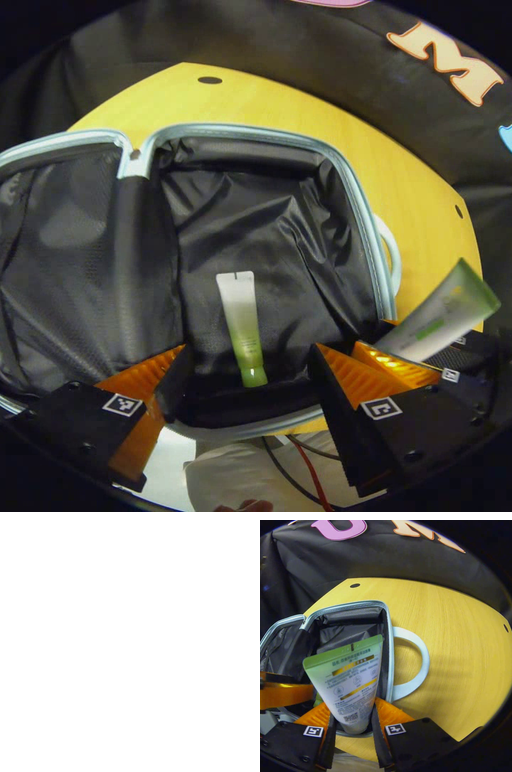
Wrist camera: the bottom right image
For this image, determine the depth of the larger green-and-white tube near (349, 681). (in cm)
approximately 6.6 cm
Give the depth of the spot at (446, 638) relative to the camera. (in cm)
approximately 31.1 cm
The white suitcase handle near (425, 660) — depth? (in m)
approximately 0.212 m
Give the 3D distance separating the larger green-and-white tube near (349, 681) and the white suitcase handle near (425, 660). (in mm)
approximately 178 mm
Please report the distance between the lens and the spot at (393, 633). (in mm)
approximately 263 mm
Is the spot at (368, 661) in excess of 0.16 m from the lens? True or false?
false
